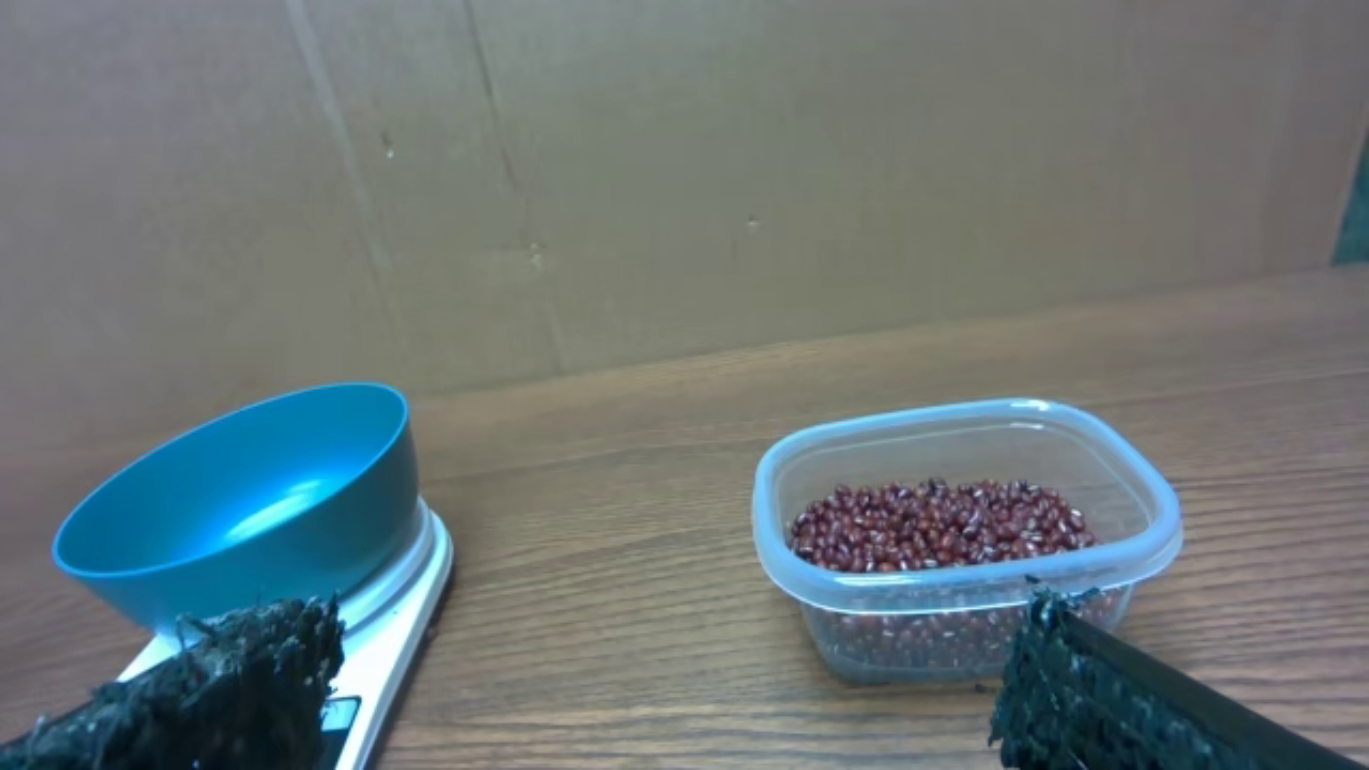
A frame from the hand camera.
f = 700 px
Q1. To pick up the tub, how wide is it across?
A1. ~6.0 inches

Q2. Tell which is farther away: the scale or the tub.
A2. the scale

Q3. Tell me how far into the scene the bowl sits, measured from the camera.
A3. ~16.3 inches

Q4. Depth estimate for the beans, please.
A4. ~12.2 inches

